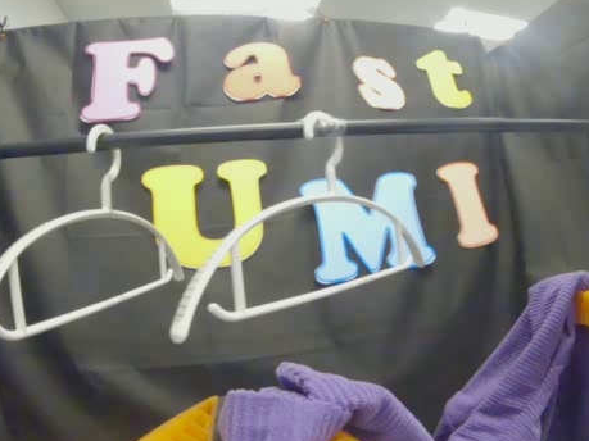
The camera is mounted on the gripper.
Could you figure out which of the spot at 407,99 and the spot at 480,354 is farther away? Answer: spot at 407,99
Which of the spot at 209,350 and the spot at 261,48 is the camera farther from? Answer: spot at 261,48
Quick one: depth of the spot at 398,44 in cm? Digits only. Answer: 139.1
How far off is the spot at 85,286 from whoever took this picture in cm? Digits only. Answer: 97.1
How far back from the lens is the spot at 54,242 in cm? Digits only. Answer: 97.8
Roughly how far is the spot at 407,99 from the spot at 261,48 in the actual scene in cm? Digits only. Answer: 53.5
